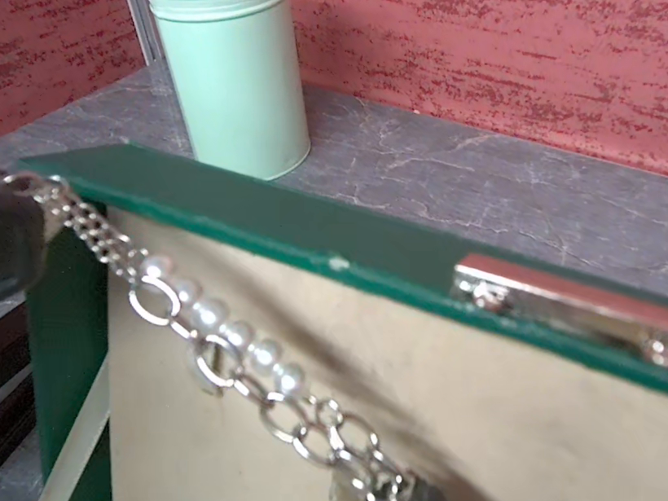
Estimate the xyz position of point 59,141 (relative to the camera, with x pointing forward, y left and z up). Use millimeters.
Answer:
(572, 265, 103)

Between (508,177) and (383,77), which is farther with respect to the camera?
(383,77)

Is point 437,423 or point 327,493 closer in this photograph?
point 437,423

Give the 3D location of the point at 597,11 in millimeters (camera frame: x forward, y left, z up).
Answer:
(418, -219, 184)

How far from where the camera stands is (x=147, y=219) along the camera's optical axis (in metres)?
0.117

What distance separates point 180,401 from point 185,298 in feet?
0.100

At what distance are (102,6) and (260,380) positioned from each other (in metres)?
0.704

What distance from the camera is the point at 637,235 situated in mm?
383

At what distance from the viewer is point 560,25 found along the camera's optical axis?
44.3 centimetres

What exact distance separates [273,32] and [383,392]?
1.204 feet

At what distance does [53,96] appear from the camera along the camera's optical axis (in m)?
0.686

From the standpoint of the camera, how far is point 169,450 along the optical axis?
14.6cm

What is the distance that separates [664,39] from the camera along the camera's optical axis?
0.400 m

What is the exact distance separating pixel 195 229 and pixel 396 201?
0.351 meters

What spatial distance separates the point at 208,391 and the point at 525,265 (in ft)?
0.272

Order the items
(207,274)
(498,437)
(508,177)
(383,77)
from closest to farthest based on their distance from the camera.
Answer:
(498,437) < (207,274) < (508,177) < (383,77)

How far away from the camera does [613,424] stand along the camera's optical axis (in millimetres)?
84

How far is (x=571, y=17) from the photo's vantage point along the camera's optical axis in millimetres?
434

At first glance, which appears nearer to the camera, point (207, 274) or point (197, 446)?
point (207, 274)

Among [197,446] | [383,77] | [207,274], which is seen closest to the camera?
[207,274]

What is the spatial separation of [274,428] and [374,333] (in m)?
0.034

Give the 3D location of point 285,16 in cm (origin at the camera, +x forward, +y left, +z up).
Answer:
(42.7, 3.5, 17.2)

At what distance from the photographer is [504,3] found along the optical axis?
18.15 inches
